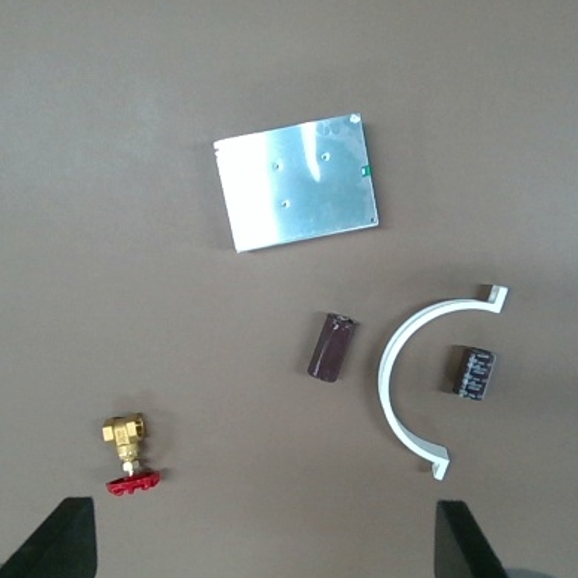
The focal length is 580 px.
How far forward is the dark maroon capacitor seen at (331,350), measured from the fingertips along where the gripper points? -> Roughly 38.8 cm.
The gripper needs to line up with the dark maroon capacitor seen at (331,350); what side-to-side move does that take? -> Just about 3.8 cm right.
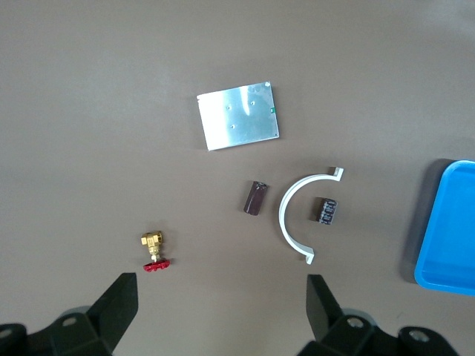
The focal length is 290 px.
How far forward is the dark maroon capacitor seen at (260,188), measured from the fingertips along where the gripper points? -> Roughly 38.5 cm.
The gripper needs to line up with the dark maroon capacitor seen at (260,188); what side-to-side move does that take? -> Just about 4.8 cm right.
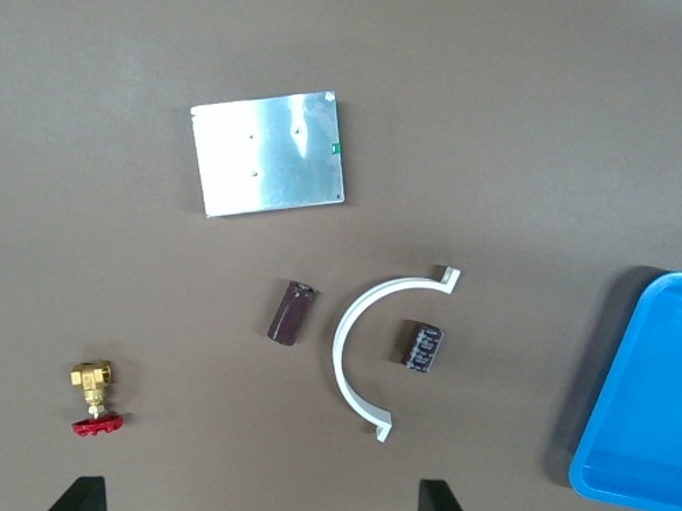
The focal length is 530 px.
How far forward is the dark maroon capacitor seen at (298,298), measured from the fingertips along where the gripper points? -> Roughly 37.3 cm.
The gripper needs to line up with the dark maroon capacitor seen at (298,298); what side-to-side move does that take? -> Just about 1.3 cm right.
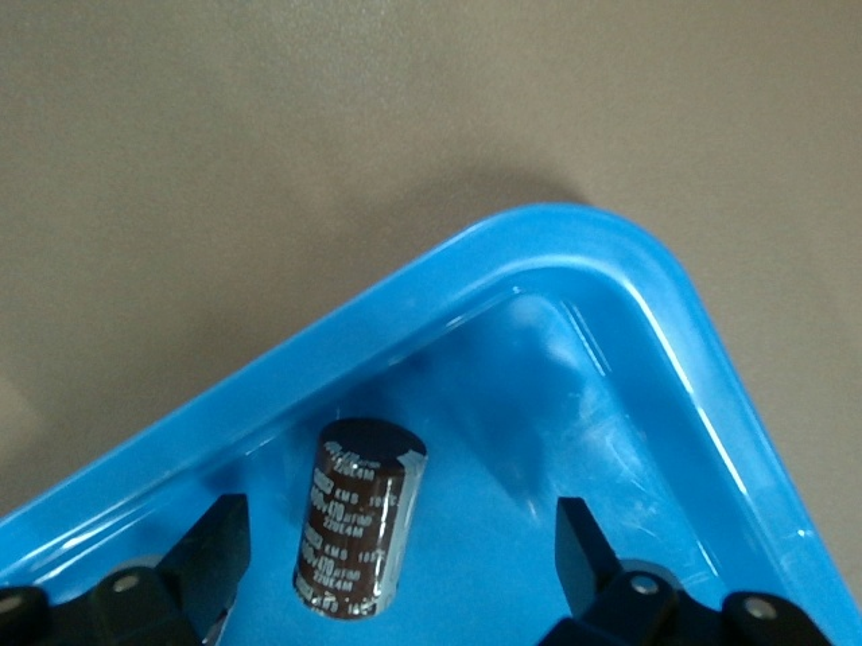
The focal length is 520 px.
The gripper needs to line up with the dark maroon capacitor seen at (369,463); what side-to-side move does that take? -> Just about 0.6 cm left.
